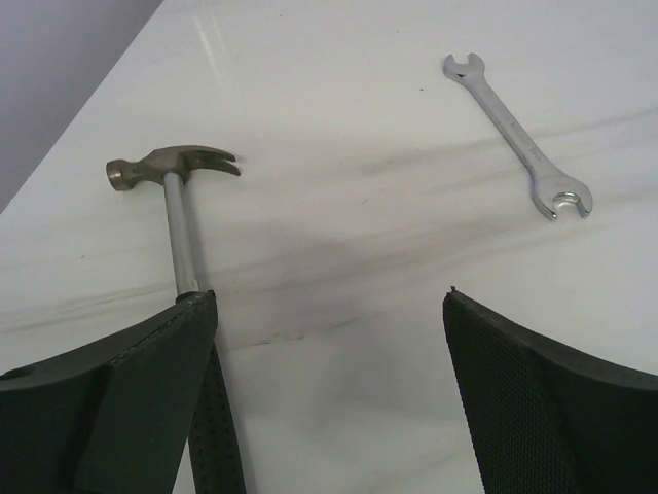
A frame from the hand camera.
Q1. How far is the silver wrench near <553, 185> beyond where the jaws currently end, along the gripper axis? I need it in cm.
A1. ~10.3 cm.

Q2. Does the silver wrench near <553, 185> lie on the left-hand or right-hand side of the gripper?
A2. Right.

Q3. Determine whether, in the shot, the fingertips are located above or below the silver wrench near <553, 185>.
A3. Below.

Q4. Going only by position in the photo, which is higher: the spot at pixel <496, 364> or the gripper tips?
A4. The gripper tips.

